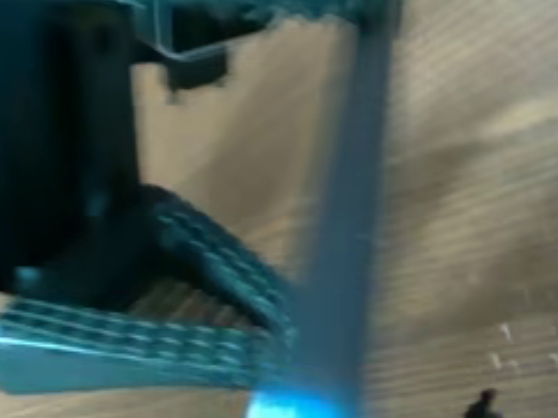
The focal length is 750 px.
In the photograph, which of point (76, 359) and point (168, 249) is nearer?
point (76, 359)

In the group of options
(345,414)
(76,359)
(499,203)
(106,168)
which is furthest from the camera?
(499,203)

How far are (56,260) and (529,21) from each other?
214mm

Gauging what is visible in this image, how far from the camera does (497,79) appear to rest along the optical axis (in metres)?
0.303

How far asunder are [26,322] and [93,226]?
37 mm

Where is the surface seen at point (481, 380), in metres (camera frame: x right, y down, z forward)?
(0.067, 0.058, 0.262)

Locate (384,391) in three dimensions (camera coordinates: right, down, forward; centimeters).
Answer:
(3.9, 6.8, 28.6)

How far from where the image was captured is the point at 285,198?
362mm

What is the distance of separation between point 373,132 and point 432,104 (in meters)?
0.238

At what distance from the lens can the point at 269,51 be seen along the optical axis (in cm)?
41.6

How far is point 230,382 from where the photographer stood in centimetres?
15.6

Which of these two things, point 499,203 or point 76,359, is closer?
point 76,359

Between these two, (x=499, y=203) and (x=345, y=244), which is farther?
(x=499, y=203)

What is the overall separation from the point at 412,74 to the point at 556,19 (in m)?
0.065

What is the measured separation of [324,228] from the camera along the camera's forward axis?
0.253 ft

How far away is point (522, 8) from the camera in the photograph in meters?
0.307

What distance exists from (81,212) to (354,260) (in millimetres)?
130

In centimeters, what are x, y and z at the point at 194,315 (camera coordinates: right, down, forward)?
(-2.1, 2.5, 17.8)

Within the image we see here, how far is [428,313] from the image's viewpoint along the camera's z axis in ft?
0.937

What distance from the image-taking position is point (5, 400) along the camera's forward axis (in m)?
0.479

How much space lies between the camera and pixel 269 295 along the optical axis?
0.561 feet

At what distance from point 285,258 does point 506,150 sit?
11.0cm

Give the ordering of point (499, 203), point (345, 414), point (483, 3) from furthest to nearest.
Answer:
point (483, 3)
point (499, 203)
point (345, 414)
